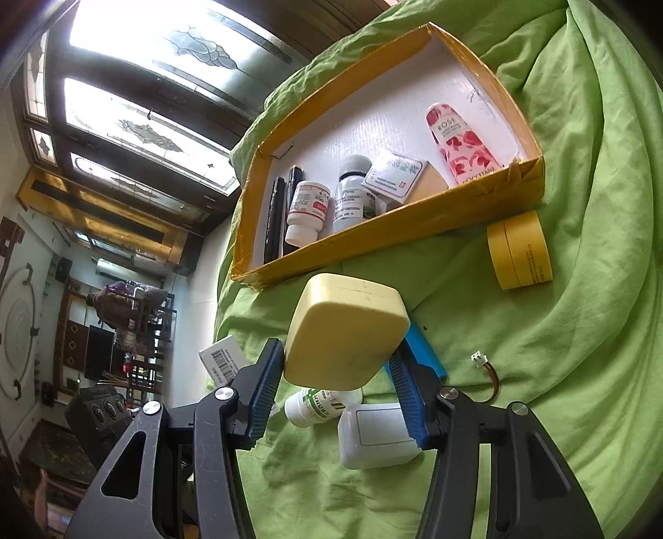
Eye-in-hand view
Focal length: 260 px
- Between the spot at (163, 354) and the spot at (358, 184), how far is it (inches)?
- about 145.3 in
- Is the spot at (204, 236) out past 200 in from the camera? Yes or no?
- no
- Which of the spot at (163, 354) and the spot at (405, 282) is at the greater distance from the camera?
- the spot at (163, 354)
- The spot at (263, 144) farther than the spot at (252, 381) by (inches)?
- about 9.9 in
